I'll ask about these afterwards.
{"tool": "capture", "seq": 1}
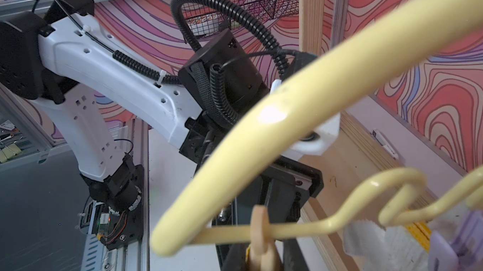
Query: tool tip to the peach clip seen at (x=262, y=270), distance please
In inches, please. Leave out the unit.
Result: 0.8
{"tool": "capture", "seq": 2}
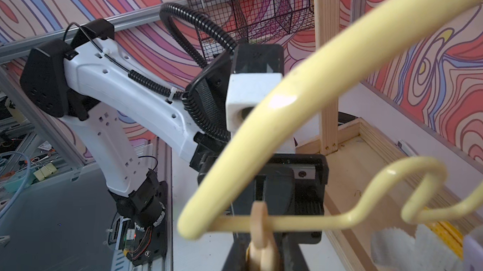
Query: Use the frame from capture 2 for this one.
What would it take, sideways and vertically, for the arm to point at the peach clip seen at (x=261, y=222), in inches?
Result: left by 0.1, up by 0.8
